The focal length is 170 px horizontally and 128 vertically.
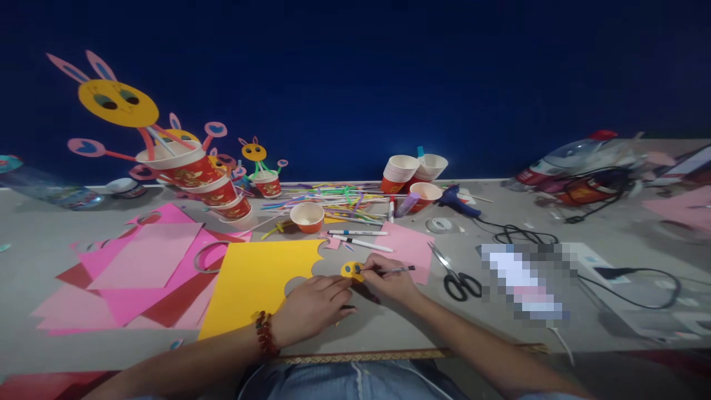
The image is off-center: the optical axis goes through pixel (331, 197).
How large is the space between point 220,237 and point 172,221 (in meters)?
0.15

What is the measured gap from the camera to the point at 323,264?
0.37m

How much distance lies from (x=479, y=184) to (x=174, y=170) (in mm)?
744

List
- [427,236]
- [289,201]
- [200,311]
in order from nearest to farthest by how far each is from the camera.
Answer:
[200,311] → [427,236] → [289,201]

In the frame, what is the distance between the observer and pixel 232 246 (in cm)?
38.0

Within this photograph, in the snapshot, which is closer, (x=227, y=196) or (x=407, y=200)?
(x=227, y=196)

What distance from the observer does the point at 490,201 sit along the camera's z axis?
0.50 metres

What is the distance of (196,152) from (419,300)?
443mm

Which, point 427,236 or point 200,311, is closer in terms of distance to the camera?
point 200,311

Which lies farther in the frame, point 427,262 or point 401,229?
point 401,229

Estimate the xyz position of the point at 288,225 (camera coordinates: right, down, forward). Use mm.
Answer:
(-105, 92, 429)

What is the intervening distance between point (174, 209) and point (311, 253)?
41.4cm

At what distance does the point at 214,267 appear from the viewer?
1.192 feet

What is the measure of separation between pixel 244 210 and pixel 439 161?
497mm

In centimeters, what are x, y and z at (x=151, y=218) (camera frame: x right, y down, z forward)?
(-47.0, 7.2, 45.2)

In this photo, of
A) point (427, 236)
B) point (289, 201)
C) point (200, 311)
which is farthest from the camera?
point (289, 201)

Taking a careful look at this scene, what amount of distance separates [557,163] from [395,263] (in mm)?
548

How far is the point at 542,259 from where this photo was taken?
31.3 cm

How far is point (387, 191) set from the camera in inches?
19.58

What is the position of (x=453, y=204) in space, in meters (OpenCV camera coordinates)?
(0.335, 0.024, 0.478)

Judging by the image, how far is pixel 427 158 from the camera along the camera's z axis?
18.22 inches

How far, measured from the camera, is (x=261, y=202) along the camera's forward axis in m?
0.49

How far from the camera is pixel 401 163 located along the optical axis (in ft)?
1.51
